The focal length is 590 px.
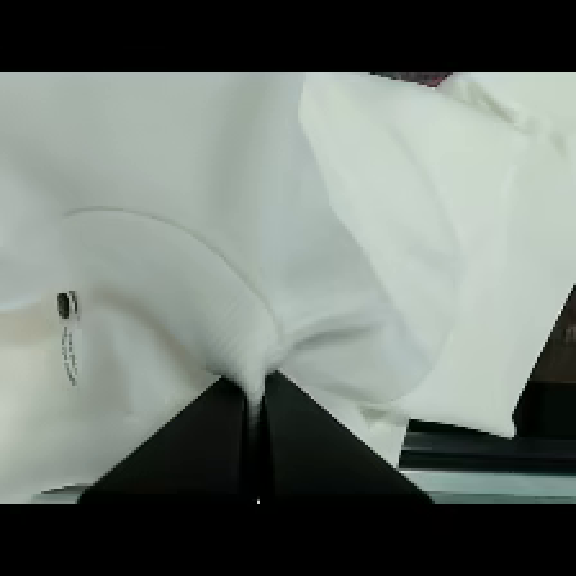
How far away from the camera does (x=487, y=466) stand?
38.0 centimetres

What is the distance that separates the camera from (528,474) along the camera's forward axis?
1.248 ft

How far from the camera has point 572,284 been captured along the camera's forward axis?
1.202 ft

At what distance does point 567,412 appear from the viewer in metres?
0.38

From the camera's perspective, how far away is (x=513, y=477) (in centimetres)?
38.0

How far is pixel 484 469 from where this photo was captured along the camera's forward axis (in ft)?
1.25

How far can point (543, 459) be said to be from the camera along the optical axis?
38.1 centimetres
